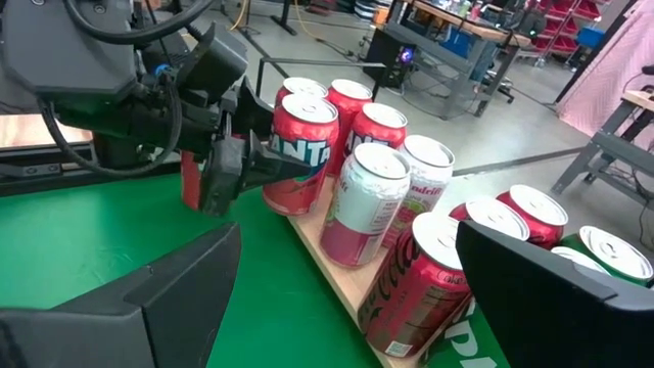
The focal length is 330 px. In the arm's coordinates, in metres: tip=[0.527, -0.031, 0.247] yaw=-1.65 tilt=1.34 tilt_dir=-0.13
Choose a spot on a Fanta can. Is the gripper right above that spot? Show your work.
Fanta can: pixel (305, 153)
Where the gripper would land: below the picture
Offset right in the picture ≈ -0.013 m
Offset up in the picture ≈ 0.193 m
Picture right, in the arm's axes = (cos(yaw), sin(yaw)) = (cos(-1.65), sin(-1.65)) = (-0.079, -0.997)
Picture up, in the arm's axes = (-sin(yaw), cos(yaw)) = (0.997, -0.079)
Move = offset right · picture right + offset up · picture up = -0.013 · (-0.079, -0.997) + 0.193 · (0.997, -0.079) = (0.193, -0.002) m
New position = tip + move = (0.527, -0.031) + (0.193, -0.002) = (0.720, -0.033) m
Length of the move = √(0.193² + (-0.002)²) = 0.193 m
Lined up (within 0.02 m)? 0.193 ≥ 0.02, so no
